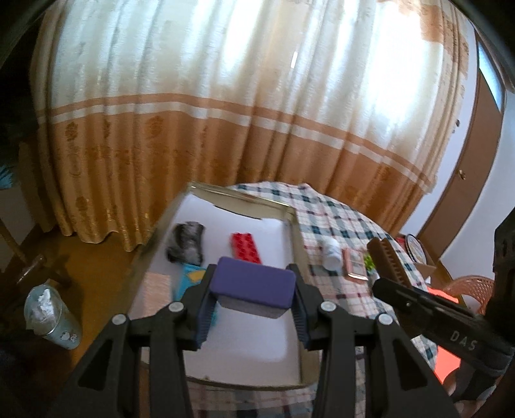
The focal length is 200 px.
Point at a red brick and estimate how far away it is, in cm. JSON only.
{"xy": [245, 248], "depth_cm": 27.4}
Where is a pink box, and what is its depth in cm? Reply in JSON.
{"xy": [154, 286], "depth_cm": 16.3}
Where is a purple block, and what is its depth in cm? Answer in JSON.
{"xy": [253, 288], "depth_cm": 8.4}
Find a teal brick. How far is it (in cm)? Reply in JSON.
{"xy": [190, 278], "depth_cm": 19.5}
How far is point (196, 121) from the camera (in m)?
0.518
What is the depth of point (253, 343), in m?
0.183
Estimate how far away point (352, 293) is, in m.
0.283
